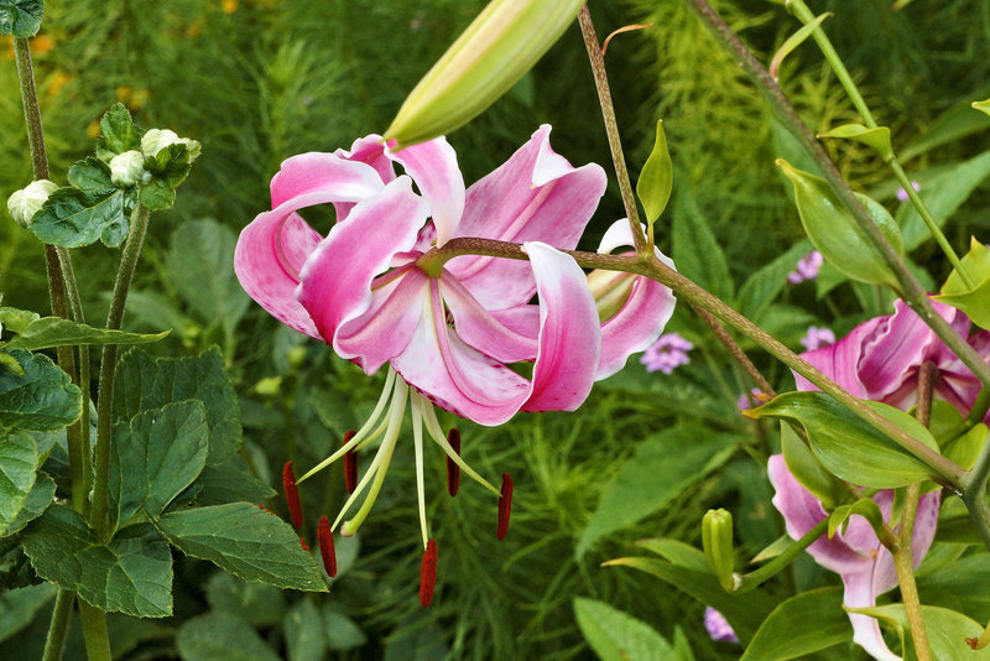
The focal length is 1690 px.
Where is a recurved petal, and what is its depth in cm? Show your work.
Location: (358, 258)
Opposite edges: (313, 319), (410, 181)
Apparent size = √((410 - 313)² + (319 - 181)²) = 169 px
Actual size ≈ 4.1 cm
Depth = focal length · actual size / apparent size = 1690 · 4.1 / 169 = 41.0 cm
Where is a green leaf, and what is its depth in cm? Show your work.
Location: (853, 440)
Opposite edges: (769, 402), (929, 472)
Apparent size = √((929 - 769)² + (472 - 402)²) = 175 px
Actual size ≈ 4.1 cm
Depth = focal length · actual size / apparent size = 1690 · 4.1 / 175 = 39.6 cm
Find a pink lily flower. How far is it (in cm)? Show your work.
Location: (442, 303)
Opposite edges: (241, 233), (650, 341)
Apparent size = √((650 - 241)² + (341 - 233)²) = 423 px
Actual size ≈ 11.1 cm
Depth = focal length · actual size / apparent size = 1690 · 11.1 / 423 = 44.3 cm
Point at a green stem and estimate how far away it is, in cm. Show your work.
Location: (109, 371)
Opposite edges: (97, 532), (139, 203)
Apparent size = √((139 - 97)² + (532 - 203)²) = 332 px
Actual size ≈ 7.9 cm
Depth = focal length · actual size / apparent size = 1690 · 7.9 / 332 = 40.2 cm
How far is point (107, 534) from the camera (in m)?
0.420
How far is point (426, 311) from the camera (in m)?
0.448
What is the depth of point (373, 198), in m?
0.404
